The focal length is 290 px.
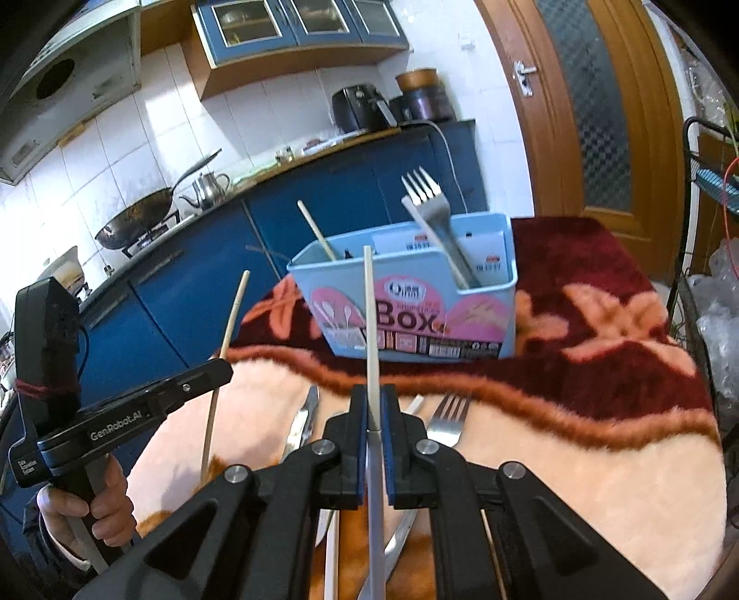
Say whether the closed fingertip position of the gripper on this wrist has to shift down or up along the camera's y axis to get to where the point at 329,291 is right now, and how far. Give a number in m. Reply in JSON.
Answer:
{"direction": "up", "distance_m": 0.061}

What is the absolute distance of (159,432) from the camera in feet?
0.90

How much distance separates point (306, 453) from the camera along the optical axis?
7.4cm

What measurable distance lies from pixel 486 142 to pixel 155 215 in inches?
59.92

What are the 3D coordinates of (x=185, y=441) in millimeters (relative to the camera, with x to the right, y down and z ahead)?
(-210, 137, 251)

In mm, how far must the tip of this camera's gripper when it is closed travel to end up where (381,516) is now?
55

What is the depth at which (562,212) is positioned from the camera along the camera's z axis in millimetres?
1065

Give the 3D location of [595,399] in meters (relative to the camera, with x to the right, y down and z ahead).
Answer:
(0.162, 0.056, 0.151)

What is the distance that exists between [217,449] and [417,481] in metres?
0.24

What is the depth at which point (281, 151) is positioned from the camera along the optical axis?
1.10 metres

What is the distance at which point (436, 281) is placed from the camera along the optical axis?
193mm

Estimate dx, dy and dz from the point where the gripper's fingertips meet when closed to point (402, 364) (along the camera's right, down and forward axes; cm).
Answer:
(2.8, 0.3, 12.2)

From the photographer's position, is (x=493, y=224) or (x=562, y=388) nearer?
(x=562, y=388)

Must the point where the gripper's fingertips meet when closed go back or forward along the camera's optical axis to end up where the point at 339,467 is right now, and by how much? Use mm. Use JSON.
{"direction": "back", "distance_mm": 57}

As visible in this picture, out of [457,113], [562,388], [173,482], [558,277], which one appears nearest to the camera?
[562,388]

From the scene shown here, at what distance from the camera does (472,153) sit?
1.24 m

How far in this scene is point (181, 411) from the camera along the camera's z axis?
297mm

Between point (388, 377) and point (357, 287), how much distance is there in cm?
8.3

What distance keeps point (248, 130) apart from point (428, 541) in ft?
4.72

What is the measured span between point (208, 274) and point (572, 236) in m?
0.81

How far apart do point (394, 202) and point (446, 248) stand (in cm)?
86.8

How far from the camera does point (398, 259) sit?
192mm

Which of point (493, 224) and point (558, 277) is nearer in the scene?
point (493, 224)

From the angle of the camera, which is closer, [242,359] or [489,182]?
[242,359]

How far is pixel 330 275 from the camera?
0.23 meters

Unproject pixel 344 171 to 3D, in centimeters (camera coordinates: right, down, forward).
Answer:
(-8.3, -48.7, 83.4)

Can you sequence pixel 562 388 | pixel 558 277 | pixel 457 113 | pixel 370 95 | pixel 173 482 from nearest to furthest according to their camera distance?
pixel 562 388 → pixel 173 482 → pixel 558 277 → pixel 370 95 → pixel 457 113
